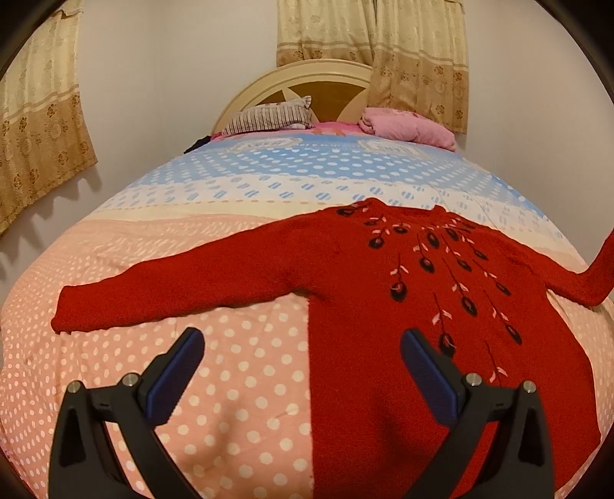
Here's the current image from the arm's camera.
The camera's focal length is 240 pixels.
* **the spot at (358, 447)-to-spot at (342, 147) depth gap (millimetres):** 716
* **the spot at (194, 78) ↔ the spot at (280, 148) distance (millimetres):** 1517
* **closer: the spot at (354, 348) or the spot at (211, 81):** spot at (354, 348)
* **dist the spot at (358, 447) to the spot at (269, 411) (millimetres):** 72
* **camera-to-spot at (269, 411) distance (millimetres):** 152
